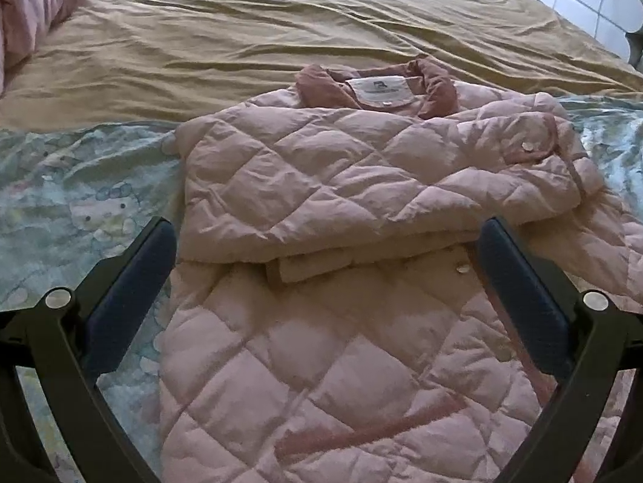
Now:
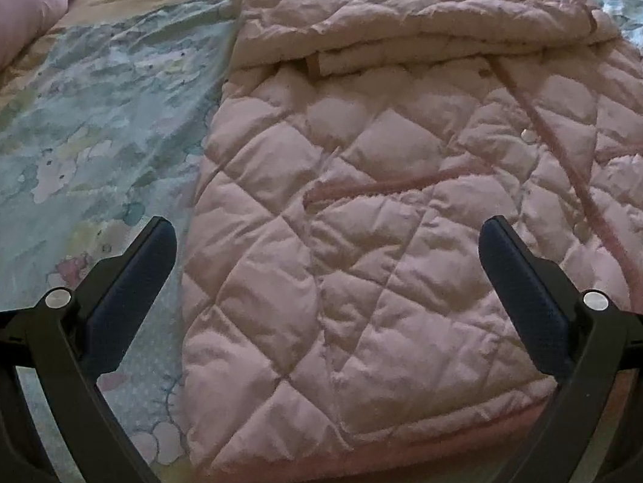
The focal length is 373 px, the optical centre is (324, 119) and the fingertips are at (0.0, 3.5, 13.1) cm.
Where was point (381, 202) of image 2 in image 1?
[353, 457]
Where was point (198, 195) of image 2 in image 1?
[165, 429]
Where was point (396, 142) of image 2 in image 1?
[368, 387]
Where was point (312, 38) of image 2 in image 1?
[272, 246]
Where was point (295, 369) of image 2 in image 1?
out of view
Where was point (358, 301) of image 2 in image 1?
out of view
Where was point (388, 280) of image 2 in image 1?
out of view
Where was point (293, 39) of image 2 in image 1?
[250, 245]
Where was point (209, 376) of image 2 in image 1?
out of view
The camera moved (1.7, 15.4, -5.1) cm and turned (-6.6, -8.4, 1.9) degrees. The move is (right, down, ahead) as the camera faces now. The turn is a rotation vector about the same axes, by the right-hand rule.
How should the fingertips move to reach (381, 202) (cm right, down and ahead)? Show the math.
Same point in image 1: (353, 457)
Lens distortion: too large to triangulate
Estimated depth ≈ 25.1 cm
Right of the camera = (x − centre x) × depth / focal length = (381 − 324) × 25.1 / 373 = 3.8 cm
Down from the camera = (y − centre y) × depth / focal length = (202 − 119) × 25.1 / 373 = 5.6 cm
From the fingertips = (right, down, depth) − fingertips = (3.8, 5.6, 25.1) − (0.0, 3.5, 13.1) = (3.8, 2.1, 12.0) cm
Between the fingers? no
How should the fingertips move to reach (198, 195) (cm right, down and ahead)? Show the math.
Same point in image 1: (165, 429)
Lens distortion: too large to triangulate
Estimated depth ≈ 27.2 cm
Right of the camera ≈ -9.7 cm
Down from the camera ≈ 5.8 cm
From the fingertips = (right, down, depth) − fingertips = (-9.7, 5.8, 27.2) − (0.0, 3.5, 13.1) = (-9.7, 2.3, 14.1) cm
Between the fingers? no
